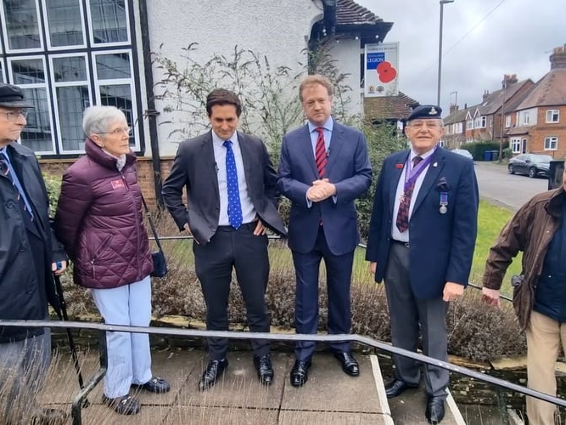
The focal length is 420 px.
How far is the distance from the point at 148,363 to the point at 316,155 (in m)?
1.82

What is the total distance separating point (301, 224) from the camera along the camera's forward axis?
9.47 feet

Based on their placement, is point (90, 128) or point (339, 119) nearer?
point (90, 128)

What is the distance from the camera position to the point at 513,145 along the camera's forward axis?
51.0 metres

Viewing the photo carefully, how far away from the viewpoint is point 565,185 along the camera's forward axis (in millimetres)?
2592

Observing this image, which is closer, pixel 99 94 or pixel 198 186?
pixel 198 186

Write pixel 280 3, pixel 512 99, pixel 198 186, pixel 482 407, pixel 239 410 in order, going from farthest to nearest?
pixel 512 99 > pixel 280 3 > pixel 482 407 > pixel 198 186 > pixel 239 410

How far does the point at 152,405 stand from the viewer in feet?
8.93

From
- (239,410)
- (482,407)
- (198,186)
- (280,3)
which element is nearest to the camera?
(239,410)

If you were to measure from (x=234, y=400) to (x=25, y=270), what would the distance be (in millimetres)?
1424

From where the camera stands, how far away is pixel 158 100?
859 cm

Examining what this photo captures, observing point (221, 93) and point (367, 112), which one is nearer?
point (221, 93)

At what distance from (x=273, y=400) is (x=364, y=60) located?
878 centimetres

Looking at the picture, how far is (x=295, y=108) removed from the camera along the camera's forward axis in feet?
26.7

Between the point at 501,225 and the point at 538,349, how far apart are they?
8.69 meters

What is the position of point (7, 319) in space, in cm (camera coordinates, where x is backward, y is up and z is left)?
(-215, -54, 141)

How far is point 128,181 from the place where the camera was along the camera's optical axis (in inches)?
103

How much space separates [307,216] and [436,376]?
137 centimetres

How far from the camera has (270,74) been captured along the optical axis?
8.20 metres

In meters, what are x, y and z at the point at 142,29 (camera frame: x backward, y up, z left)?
(-8.22, 3.58, 2.75)

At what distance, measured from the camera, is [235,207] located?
2810mm

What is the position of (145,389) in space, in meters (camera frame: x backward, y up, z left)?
(-2.87, -1.21, 0.94)

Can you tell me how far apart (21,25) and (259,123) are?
543 centimetres
